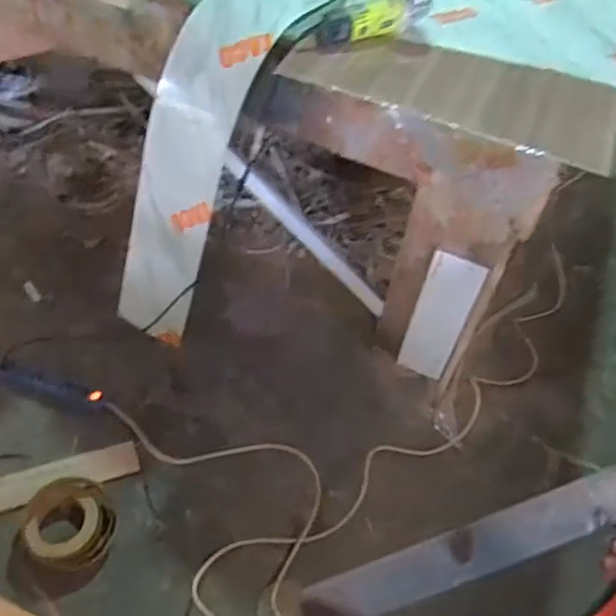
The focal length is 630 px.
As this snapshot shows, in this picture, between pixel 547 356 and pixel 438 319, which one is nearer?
pixel 438 319

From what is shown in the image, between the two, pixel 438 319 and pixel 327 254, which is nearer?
pixel 438 319

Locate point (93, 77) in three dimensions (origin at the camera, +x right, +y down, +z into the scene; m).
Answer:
(-0.866, -0.932, 2.560)

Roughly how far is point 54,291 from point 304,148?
97.8 cm

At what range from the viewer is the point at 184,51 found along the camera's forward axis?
4.265ft

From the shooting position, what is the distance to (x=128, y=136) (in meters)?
2.263

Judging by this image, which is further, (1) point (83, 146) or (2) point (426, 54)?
(1) point (83, 146)

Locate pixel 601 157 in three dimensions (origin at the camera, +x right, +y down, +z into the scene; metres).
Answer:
(0.499, -0.256, 1.073)

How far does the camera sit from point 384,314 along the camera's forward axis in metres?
1.726

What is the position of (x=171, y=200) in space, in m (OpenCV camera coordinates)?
(-0.324, -0.255, 1.503)

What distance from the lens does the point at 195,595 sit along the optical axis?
1.289m

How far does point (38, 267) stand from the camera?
6.254 ft

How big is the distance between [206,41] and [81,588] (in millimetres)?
1170

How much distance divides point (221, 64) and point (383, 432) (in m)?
0.995

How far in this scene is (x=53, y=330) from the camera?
1.767m

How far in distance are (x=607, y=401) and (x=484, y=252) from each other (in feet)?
2.433

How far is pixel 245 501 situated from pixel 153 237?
2.224 feet

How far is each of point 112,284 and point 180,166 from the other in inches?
21.71

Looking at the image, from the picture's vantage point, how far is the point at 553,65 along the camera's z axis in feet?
4.296

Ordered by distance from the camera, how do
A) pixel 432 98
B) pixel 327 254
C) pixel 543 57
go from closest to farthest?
pixel 432 98 → pixel 543 57 → pixel 327 254

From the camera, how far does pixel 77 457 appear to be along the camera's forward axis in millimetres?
1479

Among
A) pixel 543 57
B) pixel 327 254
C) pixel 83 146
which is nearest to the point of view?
pixel 543 57

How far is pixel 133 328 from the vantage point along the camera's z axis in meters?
1.729
